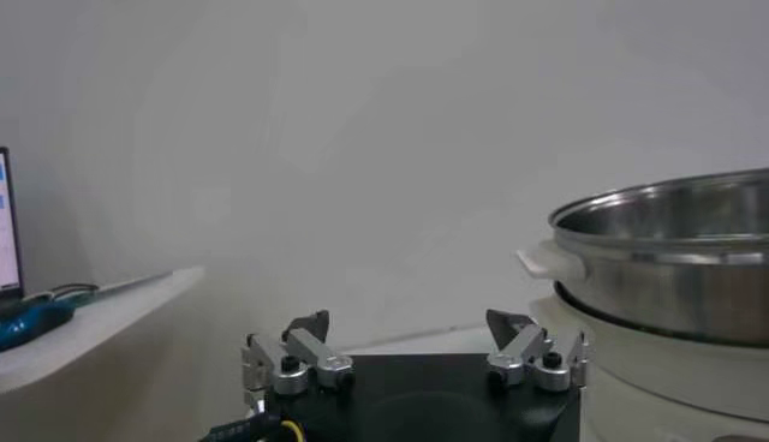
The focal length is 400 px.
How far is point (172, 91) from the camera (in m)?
0.68
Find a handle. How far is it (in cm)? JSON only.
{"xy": [550, 263], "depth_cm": 35.3}
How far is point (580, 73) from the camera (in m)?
0.63
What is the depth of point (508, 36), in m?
0.63
